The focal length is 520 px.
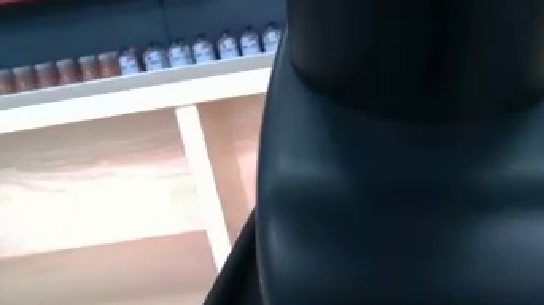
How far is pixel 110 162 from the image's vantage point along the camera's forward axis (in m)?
0.61

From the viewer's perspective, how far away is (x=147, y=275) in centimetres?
54.7

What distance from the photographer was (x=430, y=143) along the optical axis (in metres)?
0.05

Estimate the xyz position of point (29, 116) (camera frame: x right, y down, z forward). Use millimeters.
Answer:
(-204, -28, 492)

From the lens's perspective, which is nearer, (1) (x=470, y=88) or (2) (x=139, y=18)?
(1) (x=470, y=88)

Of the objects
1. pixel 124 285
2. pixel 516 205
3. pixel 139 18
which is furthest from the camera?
pixel 139 18

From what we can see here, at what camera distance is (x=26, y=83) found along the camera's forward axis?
2.13 meters

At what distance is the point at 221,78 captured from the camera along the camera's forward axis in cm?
46.1

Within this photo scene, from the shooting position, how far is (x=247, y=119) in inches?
20.66

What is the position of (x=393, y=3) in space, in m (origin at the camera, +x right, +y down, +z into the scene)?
(0.012, -0.014, 0.050)

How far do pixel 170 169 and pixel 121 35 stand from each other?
5.546 feet

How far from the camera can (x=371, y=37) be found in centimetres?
5.3

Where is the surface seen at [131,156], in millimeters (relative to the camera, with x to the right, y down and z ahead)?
(-151, 6, 609)

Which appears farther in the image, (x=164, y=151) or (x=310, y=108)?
(x=164, y=151)

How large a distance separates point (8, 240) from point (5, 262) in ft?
0.09

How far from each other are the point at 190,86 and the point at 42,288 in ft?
0.92

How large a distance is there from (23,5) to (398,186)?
2.37m

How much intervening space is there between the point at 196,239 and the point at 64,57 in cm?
181.5

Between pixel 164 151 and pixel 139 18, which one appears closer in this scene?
pixel 164 151

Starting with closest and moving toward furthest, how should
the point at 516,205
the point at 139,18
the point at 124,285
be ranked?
the point at 516,205, the point at 124,285, the point at 139,18

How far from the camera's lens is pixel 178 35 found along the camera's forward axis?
216.2cm

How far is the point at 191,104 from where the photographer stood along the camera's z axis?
0.47 metres

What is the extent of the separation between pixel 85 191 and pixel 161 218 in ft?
0.29
